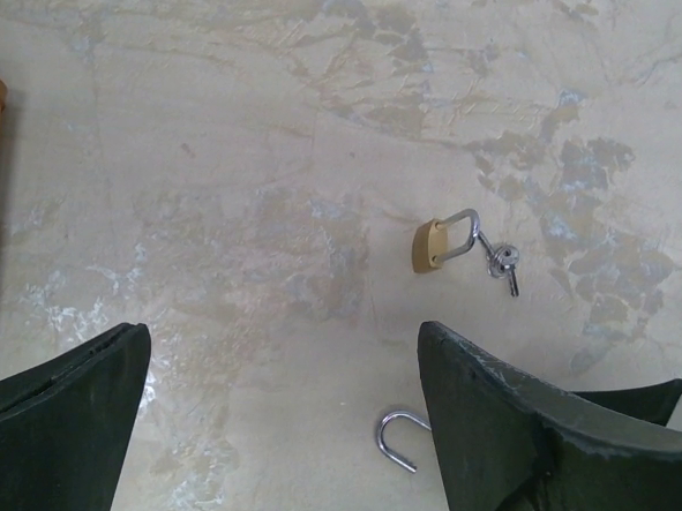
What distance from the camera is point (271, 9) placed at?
333mm

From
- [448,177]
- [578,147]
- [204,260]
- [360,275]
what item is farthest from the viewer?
[578,147]

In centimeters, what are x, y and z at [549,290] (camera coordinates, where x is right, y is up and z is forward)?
(14.0, -2.3, 34.3)

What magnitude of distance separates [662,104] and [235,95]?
0.323m

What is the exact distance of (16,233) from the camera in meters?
0.273

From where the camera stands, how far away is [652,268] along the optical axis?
364mm

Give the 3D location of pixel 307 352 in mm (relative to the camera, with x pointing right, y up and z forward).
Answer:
(-21, -58, 299)

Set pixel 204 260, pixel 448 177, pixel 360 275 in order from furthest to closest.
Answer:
pixel 448 177, pixel 360 275, pixel 204 260

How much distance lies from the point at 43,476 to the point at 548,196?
344 mm

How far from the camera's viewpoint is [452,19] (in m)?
0.363

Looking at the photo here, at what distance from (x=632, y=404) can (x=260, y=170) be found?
9.20 inches

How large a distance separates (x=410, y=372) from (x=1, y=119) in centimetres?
29.2

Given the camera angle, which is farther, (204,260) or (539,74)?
(539,74)

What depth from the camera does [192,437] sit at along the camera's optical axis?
277mm

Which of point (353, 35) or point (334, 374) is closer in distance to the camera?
point (334, 374)

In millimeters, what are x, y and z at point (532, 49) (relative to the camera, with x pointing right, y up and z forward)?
(141, 153, 374)

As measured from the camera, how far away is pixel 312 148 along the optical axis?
0.322 m

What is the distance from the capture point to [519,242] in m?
0.344

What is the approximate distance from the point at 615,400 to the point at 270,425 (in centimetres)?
18.0

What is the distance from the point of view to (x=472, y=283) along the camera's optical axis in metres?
0.331

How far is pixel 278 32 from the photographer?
33.1cm

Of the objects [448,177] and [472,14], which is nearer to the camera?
[448,177]

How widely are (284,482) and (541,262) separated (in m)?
0.219
